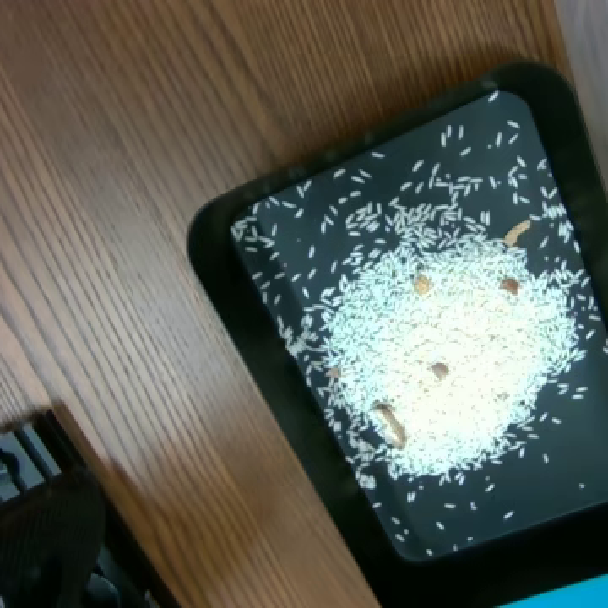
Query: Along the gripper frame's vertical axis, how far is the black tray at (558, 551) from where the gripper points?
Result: down 206 millimetres
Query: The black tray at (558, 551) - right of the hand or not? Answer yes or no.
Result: yes
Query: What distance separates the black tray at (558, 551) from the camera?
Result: 329 millimetres
